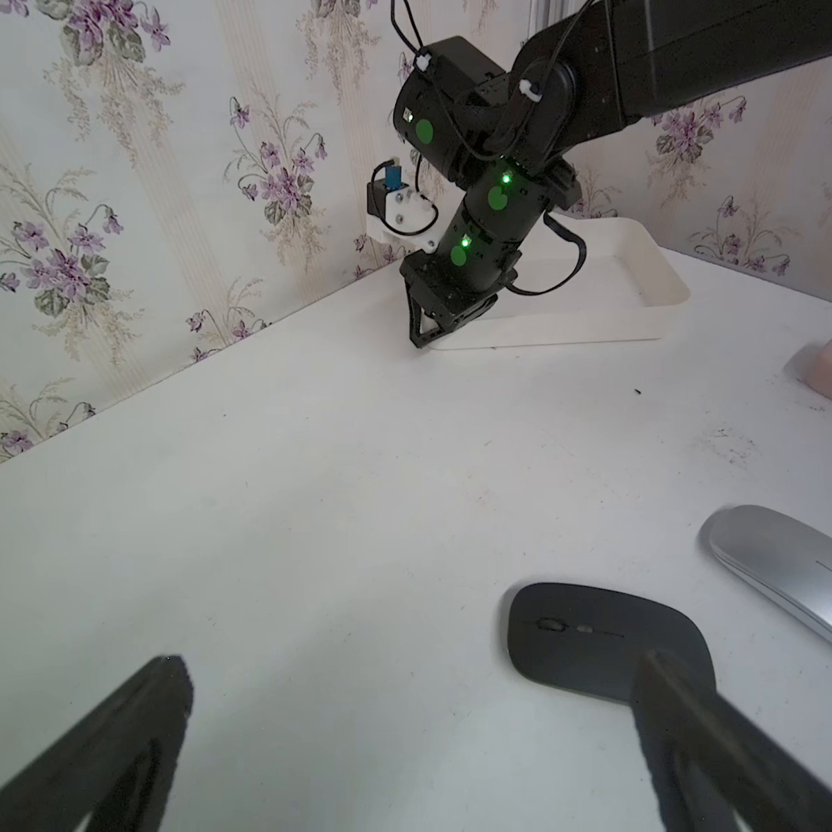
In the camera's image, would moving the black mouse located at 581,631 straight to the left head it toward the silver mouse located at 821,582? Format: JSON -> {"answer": "no"}
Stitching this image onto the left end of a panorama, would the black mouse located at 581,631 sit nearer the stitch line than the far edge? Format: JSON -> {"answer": "yes"}
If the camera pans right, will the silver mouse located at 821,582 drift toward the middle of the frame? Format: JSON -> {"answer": "yes"}
